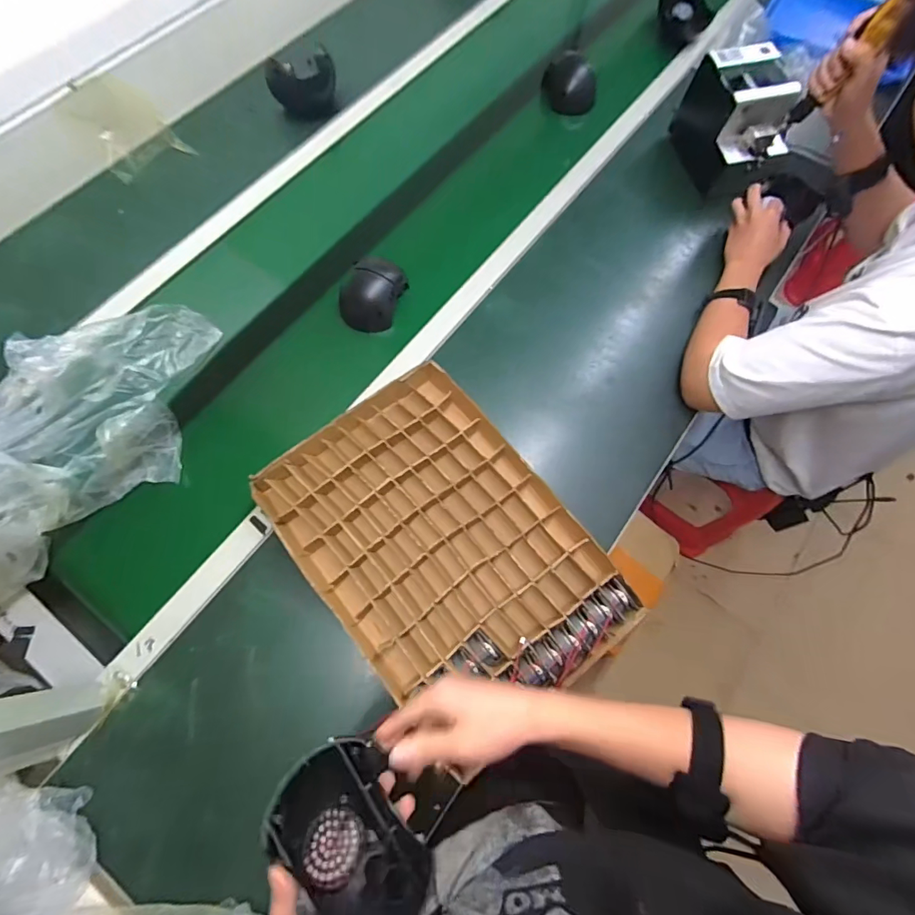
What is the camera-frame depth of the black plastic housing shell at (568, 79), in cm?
93.7
